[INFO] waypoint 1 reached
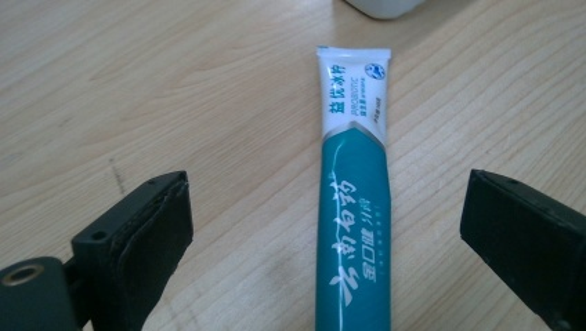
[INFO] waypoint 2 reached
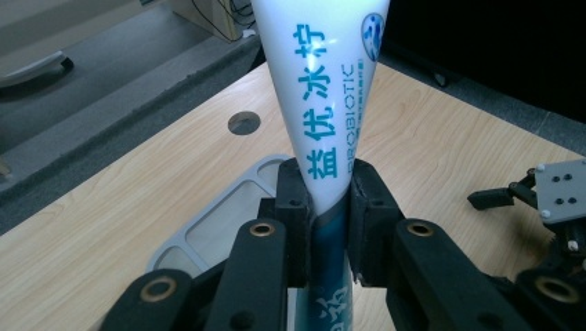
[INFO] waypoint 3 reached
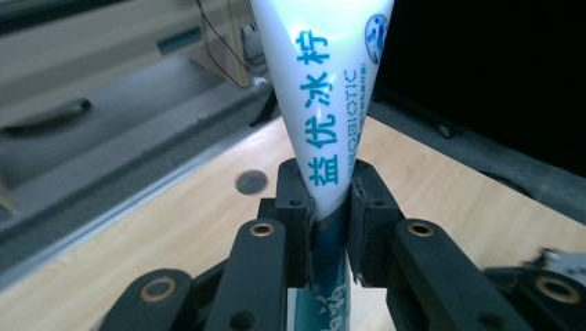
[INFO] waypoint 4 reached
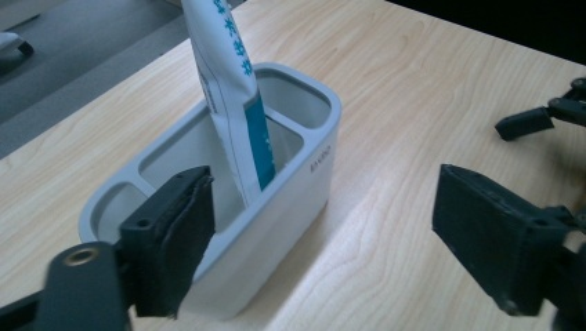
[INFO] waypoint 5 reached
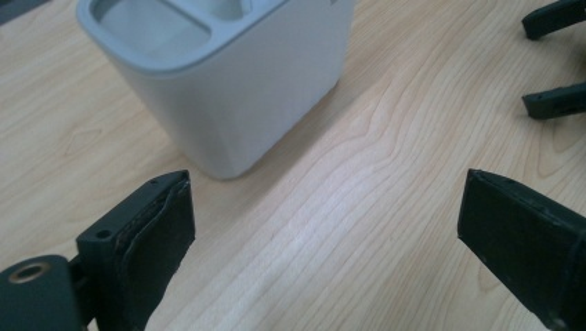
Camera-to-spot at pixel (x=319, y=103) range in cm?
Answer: approx. 25 centimeters
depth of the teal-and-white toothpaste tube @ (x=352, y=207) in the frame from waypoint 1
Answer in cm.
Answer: approx. 14 centimeters
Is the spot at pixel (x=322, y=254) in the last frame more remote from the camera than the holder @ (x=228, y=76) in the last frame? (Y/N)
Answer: Y
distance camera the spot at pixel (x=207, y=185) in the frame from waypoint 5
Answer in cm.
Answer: approx. 21 centimeters
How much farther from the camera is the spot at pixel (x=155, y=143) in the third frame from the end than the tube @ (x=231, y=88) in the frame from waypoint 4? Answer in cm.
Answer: 126 centimeters
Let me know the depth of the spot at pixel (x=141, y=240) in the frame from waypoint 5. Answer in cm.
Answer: approx. 7 centimeters
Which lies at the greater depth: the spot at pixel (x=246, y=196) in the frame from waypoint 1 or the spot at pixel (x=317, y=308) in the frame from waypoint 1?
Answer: the spot at pixel (x=246, y=196) in the frame from waypoint 1
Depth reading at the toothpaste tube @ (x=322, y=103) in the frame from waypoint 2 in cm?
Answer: approx. 8 centimeters
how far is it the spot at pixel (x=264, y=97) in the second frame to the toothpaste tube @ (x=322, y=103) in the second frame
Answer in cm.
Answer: approx. 42 centimeters
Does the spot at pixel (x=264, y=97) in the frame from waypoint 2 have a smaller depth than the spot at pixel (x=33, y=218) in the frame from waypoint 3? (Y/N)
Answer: Y
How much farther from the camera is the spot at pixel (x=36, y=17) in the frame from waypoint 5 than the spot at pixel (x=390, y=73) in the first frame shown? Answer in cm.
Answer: 11 centimeters
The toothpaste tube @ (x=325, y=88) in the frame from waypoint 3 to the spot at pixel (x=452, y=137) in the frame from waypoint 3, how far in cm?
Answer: approx. 155 centimeters
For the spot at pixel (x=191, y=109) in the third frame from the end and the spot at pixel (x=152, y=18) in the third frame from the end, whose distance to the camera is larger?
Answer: the spot at pixel (x=191, y=109) in the third frame from the end
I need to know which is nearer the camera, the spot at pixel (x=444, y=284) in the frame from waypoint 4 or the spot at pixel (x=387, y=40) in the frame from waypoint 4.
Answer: the spot at pixel (x=444, y=284) in the frame from waypoint 4
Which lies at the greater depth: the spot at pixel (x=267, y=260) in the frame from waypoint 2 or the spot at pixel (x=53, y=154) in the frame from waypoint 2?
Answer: the spot at pixel (x=53, y=154) in the frame from waypoint 2
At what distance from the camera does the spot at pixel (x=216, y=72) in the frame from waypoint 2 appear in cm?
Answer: approx. 154 centimeters
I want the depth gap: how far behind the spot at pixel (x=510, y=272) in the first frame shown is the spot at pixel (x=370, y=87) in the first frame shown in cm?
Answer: approx. 9 centimeters
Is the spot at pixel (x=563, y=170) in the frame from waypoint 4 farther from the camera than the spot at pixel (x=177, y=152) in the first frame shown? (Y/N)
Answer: Y
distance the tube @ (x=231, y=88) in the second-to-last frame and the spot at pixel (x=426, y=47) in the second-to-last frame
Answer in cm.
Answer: approx. 32 centimeters
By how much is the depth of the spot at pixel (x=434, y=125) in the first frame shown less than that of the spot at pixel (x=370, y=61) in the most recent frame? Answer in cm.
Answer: 10 centimeters
